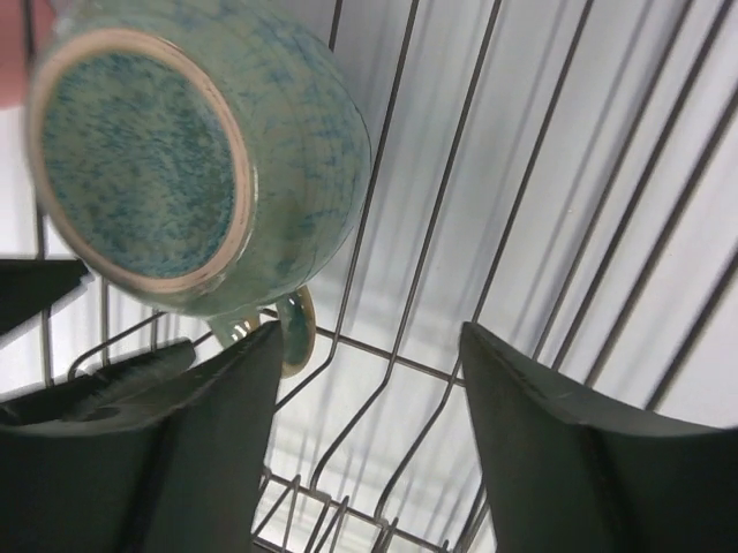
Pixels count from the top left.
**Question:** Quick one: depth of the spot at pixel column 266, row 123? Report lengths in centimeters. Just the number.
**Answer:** 11.7

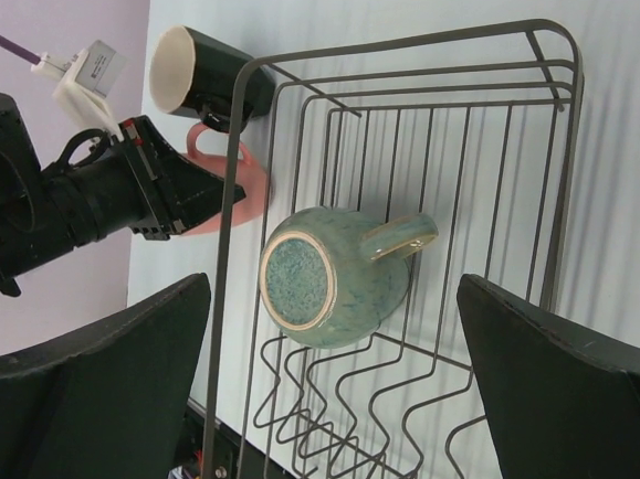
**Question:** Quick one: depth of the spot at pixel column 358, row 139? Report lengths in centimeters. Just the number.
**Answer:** 39.9

